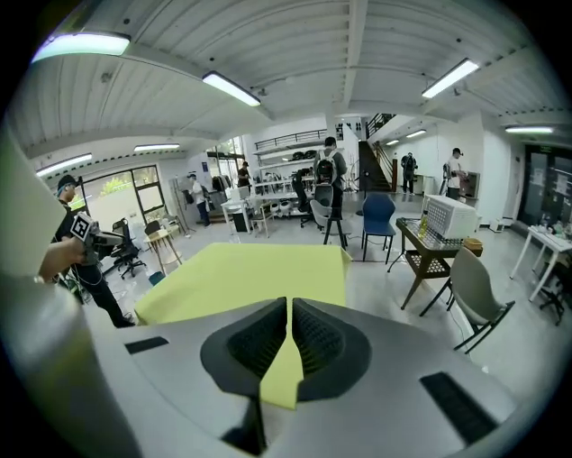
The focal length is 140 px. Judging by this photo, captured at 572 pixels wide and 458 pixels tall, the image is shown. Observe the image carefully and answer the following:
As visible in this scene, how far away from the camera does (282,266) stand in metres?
0.59

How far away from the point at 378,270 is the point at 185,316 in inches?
78.35

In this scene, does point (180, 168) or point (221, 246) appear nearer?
point (221, 246)

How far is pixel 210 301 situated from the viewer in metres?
0.44

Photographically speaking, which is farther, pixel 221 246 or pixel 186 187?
pixel 186 187

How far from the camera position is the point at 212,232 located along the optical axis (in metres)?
3.93

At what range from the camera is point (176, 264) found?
2.37 meters

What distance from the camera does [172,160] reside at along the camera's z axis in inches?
162.32

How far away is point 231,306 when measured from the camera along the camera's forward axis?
415mm

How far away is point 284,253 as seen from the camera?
683mm

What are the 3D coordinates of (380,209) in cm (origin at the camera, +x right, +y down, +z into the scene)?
(137.3, -28.7, 174.2)

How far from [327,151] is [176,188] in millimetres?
5134

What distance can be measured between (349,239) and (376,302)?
143.0cm

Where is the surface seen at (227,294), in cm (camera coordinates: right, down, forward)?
(-22.5, 24.9, 47.1)

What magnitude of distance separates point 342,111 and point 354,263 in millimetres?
3904

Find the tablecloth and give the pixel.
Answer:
(284, 371)

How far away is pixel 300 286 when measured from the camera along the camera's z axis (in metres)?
0.47

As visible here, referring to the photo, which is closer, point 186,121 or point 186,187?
point 186,121
